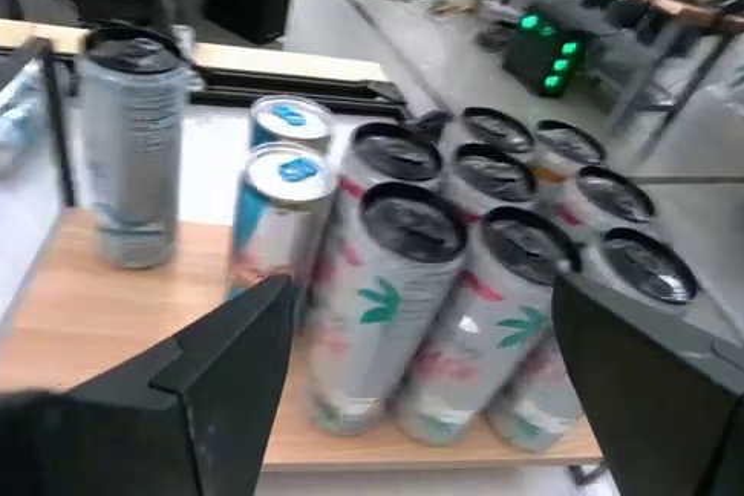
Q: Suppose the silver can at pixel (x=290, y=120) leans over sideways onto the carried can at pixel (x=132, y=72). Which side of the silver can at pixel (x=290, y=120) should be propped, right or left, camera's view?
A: left
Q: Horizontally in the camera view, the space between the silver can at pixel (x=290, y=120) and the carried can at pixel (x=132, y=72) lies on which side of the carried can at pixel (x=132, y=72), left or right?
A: right
